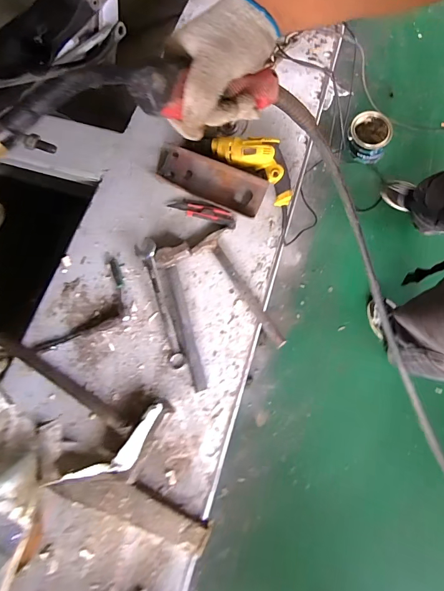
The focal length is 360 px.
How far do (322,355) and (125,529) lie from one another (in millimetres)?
735

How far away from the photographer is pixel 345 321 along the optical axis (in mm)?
1330

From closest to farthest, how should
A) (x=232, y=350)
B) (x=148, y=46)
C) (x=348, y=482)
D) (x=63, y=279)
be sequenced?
(x=232, y=350) → (x=63, y=279) → (x=348, y=482) → (x=148, y=46)

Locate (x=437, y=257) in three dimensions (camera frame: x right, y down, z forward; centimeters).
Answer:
(82.8, -14.3, 125.7)

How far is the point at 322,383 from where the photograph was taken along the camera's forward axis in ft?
4.47

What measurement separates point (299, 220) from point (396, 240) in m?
0.39

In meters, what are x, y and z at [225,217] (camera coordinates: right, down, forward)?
(0.017, -0.201, 0.875)

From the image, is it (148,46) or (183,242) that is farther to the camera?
(148,46)

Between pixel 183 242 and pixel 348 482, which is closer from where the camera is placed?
pixel 183 242

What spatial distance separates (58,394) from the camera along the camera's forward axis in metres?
0.95

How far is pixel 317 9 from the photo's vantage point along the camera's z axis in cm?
27.2

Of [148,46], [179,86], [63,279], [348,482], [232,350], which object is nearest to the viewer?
[179,86]

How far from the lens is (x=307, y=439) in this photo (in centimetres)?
135.8

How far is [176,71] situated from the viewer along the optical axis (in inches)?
11.15

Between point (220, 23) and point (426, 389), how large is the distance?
1.31 m

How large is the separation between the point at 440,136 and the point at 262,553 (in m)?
1.58

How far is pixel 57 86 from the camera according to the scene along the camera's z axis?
24.9 cm

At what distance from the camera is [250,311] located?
2.844 ft

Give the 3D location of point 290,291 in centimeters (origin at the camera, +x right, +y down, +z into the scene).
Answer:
(27.7, -3.4, 140.2)

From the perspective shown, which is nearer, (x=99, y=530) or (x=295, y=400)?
(x=99, y=530)

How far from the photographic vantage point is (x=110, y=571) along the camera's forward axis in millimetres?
906

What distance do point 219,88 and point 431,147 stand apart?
4.538ft

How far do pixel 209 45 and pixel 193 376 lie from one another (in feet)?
2.31
